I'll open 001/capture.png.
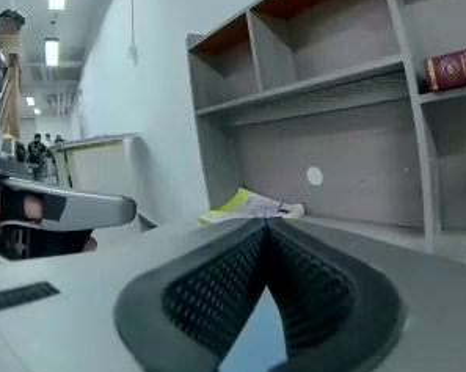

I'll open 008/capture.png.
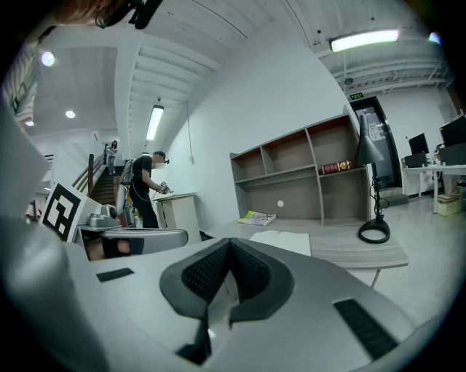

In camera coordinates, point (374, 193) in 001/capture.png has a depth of 502 mm.
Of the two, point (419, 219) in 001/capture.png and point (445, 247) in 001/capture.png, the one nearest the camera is point (445, 247) in 001/capture.png.
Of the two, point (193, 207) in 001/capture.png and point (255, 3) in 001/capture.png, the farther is point (193, 207) in 001/capture.png.
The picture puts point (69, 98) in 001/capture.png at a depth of 4348 mm.
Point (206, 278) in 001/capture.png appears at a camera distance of 86 mm.
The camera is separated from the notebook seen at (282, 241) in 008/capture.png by 462 mm.
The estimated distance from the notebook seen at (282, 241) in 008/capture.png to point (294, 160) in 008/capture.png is 535 mm.
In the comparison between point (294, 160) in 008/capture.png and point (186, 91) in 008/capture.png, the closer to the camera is point (294, 160) in 008/capture.png.
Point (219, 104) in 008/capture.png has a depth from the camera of 1250 mm.
